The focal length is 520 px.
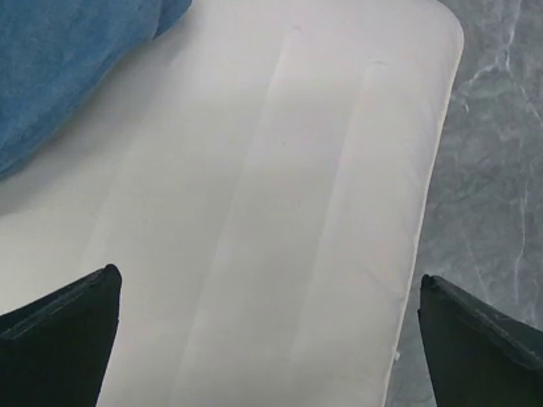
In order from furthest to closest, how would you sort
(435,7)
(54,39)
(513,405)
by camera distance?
(435,7) > (54,39) > (513,405)

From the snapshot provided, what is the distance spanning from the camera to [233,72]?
0.333 meters

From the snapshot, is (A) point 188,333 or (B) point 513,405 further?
(A) point 188,333

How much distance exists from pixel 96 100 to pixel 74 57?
0.039 meters

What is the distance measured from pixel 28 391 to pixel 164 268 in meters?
0.194

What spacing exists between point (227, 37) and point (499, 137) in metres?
0.335

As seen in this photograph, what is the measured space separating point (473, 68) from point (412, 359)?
0.313 metres

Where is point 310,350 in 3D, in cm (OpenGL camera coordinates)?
(2.4, -8.9, -31.0)

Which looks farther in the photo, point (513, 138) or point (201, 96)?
point (513, 138)

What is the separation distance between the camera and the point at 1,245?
0.271 metres

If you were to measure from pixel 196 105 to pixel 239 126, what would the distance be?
29 millimetres

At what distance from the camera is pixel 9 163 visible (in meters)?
0.254

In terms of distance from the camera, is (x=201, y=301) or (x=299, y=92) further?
(x=299, y=92)

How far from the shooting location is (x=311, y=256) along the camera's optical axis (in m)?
0.325

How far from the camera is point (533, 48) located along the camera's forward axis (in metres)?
0.590

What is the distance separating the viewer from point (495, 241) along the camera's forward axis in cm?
49.8

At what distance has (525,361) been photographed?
0.273ft

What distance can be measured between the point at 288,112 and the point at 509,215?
296 mm

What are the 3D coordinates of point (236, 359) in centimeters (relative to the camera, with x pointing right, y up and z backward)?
(-2.0, -8.9, -29.3)

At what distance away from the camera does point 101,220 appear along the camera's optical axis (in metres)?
0.288

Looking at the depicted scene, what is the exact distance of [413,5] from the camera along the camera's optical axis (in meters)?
0.406

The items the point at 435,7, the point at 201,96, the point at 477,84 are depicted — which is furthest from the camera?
the point at 477,84

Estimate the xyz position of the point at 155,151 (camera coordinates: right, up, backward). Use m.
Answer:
(-0.067, 0.030, -0.307)
